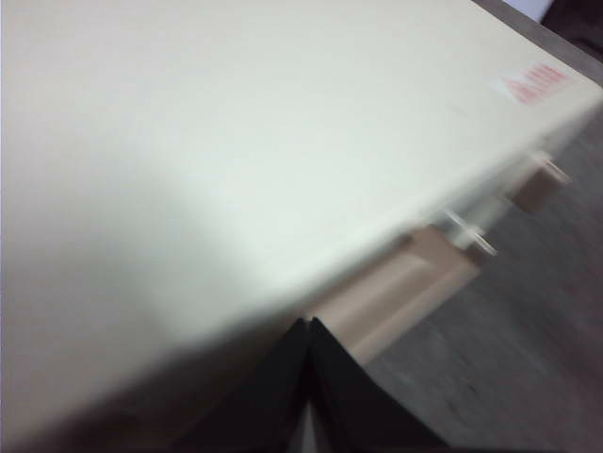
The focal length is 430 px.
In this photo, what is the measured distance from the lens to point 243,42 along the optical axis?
18.5cm

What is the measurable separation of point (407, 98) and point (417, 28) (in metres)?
0.060

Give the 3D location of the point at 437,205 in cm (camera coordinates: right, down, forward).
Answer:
(4.8, -0.8, 15.9)

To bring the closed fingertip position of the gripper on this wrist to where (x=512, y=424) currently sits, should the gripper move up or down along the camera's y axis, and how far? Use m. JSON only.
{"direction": "down", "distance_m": 0.117}

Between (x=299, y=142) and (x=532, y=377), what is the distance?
0.999 ft

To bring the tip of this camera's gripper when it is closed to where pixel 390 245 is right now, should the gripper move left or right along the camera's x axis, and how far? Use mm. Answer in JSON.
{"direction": "right", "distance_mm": 28}

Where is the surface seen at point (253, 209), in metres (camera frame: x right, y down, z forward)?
(-0.017, -0.006, 0.135)

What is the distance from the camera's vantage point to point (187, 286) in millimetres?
116

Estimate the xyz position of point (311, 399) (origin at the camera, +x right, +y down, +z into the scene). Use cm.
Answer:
(0.1, 4.2, 10.4)

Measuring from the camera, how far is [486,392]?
0.331 metres

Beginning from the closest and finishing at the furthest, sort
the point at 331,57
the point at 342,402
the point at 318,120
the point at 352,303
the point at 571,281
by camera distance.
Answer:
the point at 342,402, the point at 352,303, the point at 318,120, the point at 331,57, the point at 571,281

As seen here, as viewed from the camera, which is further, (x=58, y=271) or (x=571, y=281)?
(x=571, y=281)

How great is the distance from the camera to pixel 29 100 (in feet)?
0.478

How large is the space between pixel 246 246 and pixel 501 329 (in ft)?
1.027

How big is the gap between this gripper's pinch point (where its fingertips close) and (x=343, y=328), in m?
0.014

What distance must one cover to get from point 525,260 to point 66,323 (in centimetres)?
41.2

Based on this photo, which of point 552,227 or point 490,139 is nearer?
point 490,139

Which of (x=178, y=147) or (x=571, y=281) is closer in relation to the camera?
(x=178, y=147)

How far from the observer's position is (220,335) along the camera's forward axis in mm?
114

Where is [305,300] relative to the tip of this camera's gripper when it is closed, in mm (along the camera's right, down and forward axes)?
(-2, -7, 10)

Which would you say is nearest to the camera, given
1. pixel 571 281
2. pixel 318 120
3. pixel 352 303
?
pixel 352 303

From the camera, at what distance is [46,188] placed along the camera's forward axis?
0.127 metres

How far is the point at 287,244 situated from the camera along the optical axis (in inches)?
5.07

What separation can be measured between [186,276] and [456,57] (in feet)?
0.551

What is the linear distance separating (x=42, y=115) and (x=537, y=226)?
449 mm

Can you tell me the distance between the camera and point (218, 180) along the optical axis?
5.46 inches

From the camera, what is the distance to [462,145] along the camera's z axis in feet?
0.558
